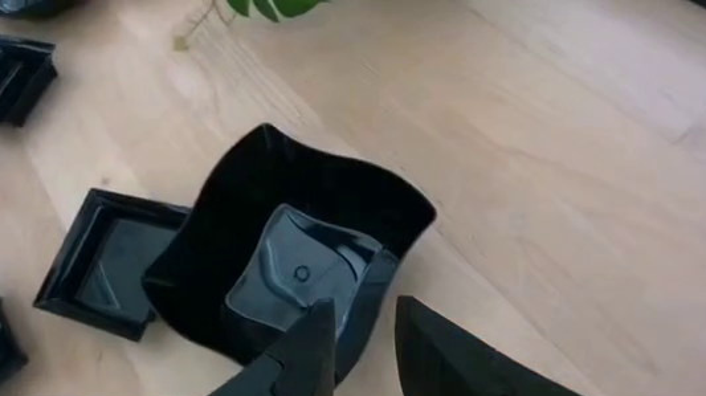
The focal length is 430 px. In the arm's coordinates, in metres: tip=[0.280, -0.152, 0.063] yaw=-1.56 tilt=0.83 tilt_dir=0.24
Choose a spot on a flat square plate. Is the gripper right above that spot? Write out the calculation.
Flat square plate: pixel (106, 258)
Going straight down, the gripper lands at: (390, 361)
Gap right in the picture ≈ -0.135 m
Gap up in the picture ≈ 0.052 m
Picture right, in the arm's axes = (cos(yaw), sin(yaw)) = (cos(-1.56), sin(-1.56)) = (0.011, -1.000)
Picture up, in the arm's axes = (-sin(yaw), cos(yaw)) = (1.000, 0.011)
Move = gap right * picture right + gap up * picture up = -0.135 * (0.011, -1.000) + 0.052 * (1.000, 0.011) = (0.051, 0.136) m
Goal = tip + move = (0.280, -0.152) + (0.051, 0.136) = (0.331, -0.016) m
Length of the move = sqrt(0.051^2 + 0.136^2) = 0.145 m
Lined up (within 0.02 m)? 0.145 >= 0.02, so no
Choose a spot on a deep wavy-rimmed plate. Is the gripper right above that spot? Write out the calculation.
Deep wavy-rimmed plate: pixel (290, 258)
Going straight down, the gripper lands at: (390, 361)
Gap right in the picture ≈ -0.040 m
Gap up in the picture ≈ 0.043 m
Picture right, in the arm's axes = (cos(yaw), sin(yaw)) = (cos(-1.56), sin(-1.56)) = (0.011, -1.000)
Picture up, in the arm's axes = (-sin(yaw), cos(yaw)) = (1.000, 0.011)
Move = gap right * picture right + gap up * picture up = -0.040 * (0.011, -1.000) + 0.043 * (1.000, 0.011) = (0.043, 0.040) m
Goal = tip + move = (0.280, -0.152) + (0.043, 0.040) = (0.323, -0.112) m
Length of the move = sqrt(0.043^2 + 0.040^2) = 0.059 m
Lined up (within 0.02 m)? 0.059 >= 0.02, so no
